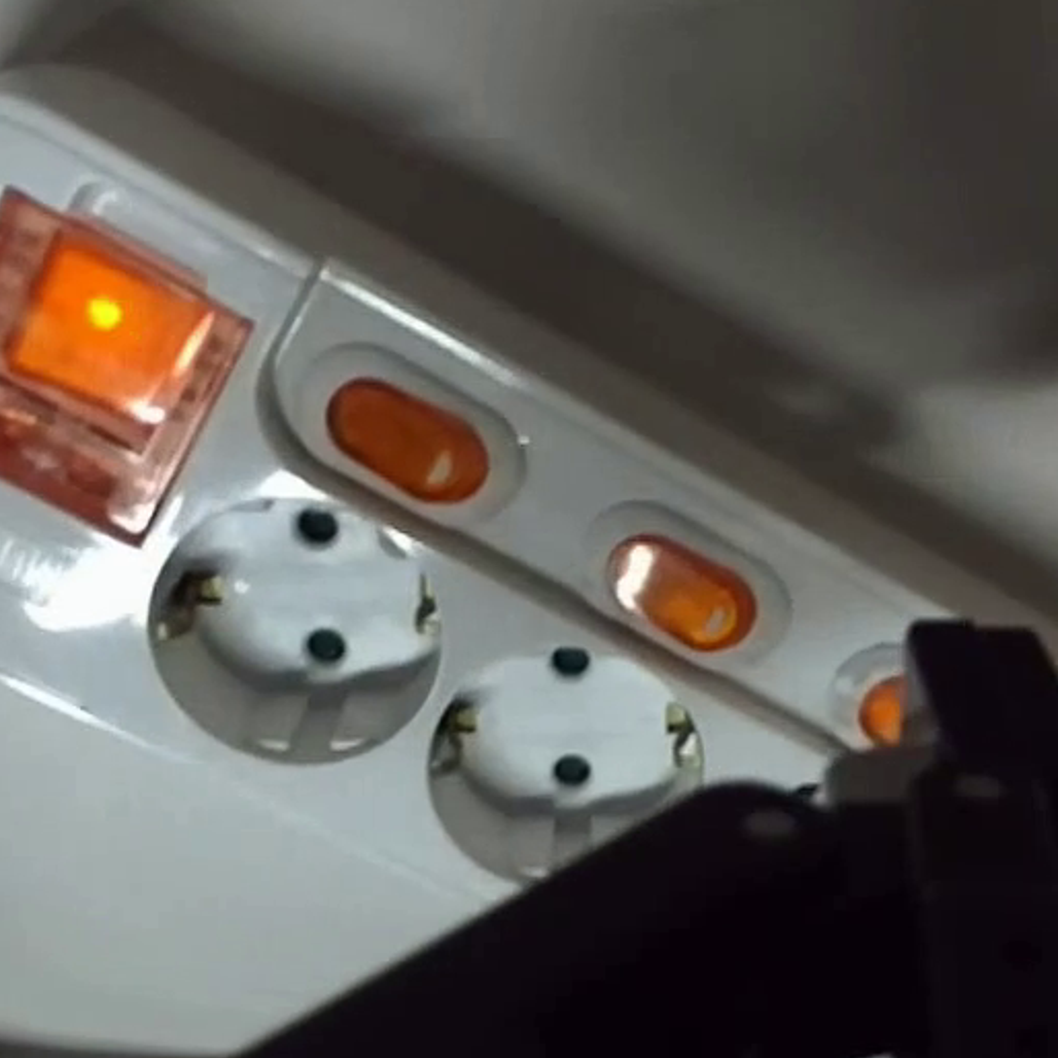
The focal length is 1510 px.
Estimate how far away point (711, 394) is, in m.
0.235
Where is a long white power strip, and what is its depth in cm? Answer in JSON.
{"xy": [562, 478], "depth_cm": 20.4}
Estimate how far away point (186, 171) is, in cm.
19.1
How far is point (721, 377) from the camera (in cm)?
23.4
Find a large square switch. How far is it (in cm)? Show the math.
Pixel: (75, 365)
Edges: (13, 485), (136, 245)
Size in pixels = sqrt((136 - 13)^2 + (485 - 245)^2) = 270 px
Physical size ≈ 3.6 cm
Depth = focal length * physical size / size in pixels = 1510 * 3.6 / 270 = 20.1 cm
